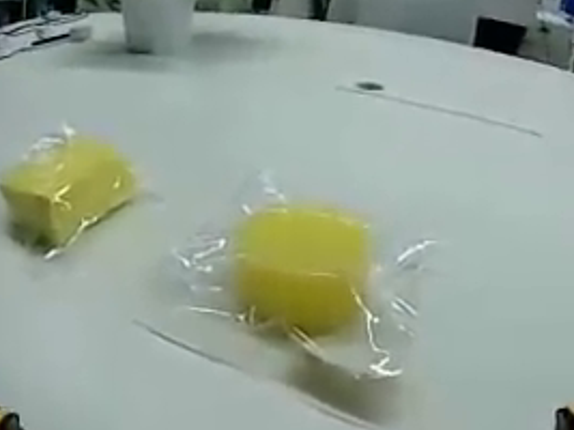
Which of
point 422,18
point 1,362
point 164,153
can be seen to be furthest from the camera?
point 422,18

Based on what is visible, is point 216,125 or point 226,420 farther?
point 216,125

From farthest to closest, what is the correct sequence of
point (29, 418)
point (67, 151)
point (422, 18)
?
point (422, 18), point (67, 151), point (29, 418)

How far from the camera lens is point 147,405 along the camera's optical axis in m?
0.197

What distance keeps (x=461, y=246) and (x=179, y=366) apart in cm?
21.1

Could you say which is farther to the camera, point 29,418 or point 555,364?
point 555,364

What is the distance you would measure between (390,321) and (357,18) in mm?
1167

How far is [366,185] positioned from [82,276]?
0.778 ft

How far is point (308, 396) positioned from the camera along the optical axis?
8.15 inches

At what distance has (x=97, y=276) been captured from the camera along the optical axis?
0.901 feet

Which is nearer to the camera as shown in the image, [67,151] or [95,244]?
[95,244]

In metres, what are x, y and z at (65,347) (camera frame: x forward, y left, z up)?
(0.223, 0.123, -0.073)

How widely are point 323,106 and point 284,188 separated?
215 mm

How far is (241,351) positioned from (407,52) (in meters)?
0.802

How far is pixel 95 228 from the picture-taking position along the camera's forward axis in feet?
1.042

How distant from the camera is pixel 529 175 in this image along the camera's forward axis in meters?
0.416

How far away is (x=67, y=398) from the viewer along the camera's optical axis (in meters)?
0.195

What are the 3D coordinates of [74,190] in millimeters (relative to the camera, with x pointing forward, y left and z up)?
(293, 149, 18)

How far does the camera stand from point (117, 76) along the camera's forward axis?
0.674m

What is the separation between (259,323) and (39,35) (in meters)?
1.232

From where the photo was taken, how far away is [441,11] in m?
1.102

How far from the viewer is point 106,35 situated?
1.020 m

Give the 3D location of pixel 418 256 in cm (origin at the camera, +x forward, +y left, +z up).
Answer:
(30.2, -9.0, -2.9)
